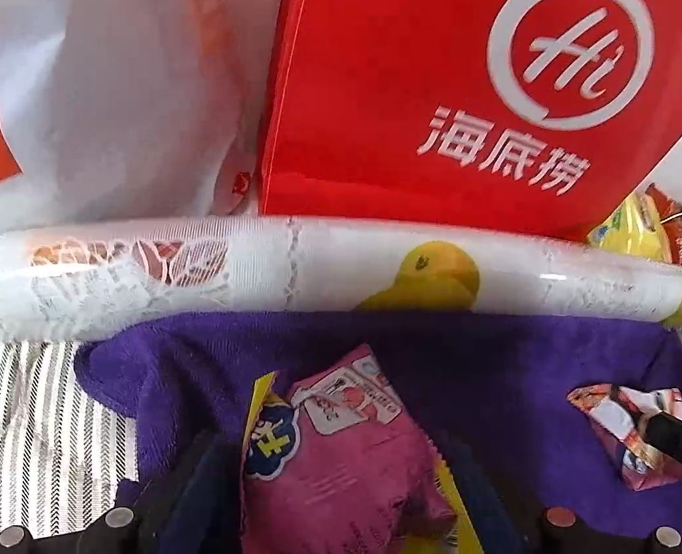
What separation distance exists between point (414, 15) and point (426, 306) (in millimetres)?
117

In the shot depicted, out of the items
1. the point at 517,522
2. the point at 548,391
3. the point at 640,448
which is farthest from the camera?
the point at 548,391

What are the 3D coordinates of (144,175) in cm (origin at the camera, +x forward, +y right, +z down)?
(14.8, -8.0, -4.4)

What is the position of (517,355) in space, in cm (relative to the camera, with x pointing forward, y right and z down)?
(19.7, 9.4, 4.0)

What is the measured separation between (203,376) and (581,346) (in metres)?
0.207

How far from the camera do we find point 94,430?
139 millimetres

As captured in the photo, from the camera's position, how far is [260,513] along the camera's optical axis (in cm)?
9.6

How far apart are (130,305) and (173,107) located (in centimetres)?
7.9

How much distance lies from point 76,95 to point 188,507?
126mm

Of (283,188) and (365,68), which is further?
(283,188)

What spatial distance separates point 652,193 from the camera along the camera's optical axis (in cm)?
36.7

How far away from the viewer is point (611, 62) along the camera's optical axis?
0.422 feet

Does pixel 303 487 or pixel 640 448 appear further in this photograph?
pixel 640 448

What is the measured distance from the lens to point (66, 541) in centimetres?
5.7

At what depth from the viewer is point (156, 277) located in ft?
0.428

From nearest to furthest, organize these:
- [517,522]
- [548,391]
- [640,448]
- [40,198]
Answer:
[517,522]
[40,198]
[640,448]
[548,391]

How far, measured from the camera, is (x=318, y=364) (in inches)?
6.31

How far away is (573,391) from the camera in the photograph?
20.7cm

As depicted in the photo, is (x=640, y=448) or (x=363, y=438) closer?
(x=363, y=438)

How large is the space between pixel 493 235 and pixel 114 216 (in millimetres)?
166

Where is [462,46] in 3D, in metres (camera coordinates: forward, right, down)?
(0.132, 0.046, -0.091)

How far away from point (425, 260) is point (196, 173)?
11.3 centimetres

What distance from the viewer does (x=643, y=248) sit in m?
0.284
